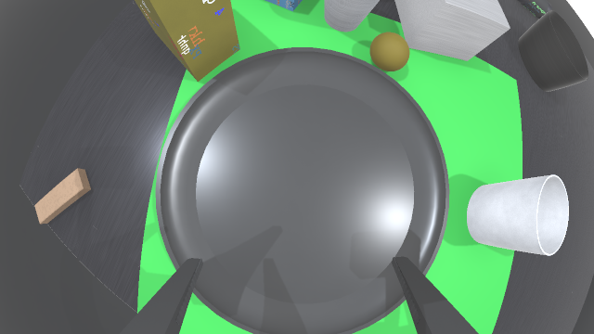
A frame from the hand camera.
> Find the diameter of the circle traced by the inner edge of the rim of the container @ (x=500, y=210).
73 millimeters
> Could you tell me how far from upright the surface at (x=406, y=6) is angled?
0 degrees
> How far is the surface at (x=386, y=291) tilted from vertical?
66 degrees
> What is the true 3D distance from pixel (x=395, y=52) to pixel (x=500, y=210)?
187 millimeters
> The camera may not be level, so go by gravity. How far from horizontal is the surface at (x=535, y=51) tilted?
84 degrees
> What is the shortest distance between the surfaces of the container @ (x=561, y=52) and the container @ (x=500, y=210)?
232 millimeters
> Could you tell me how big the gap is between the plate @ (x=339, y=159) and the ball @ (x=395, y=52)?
7 millimeters
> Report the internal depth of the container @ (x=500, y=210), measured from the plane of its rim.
95 millimeters
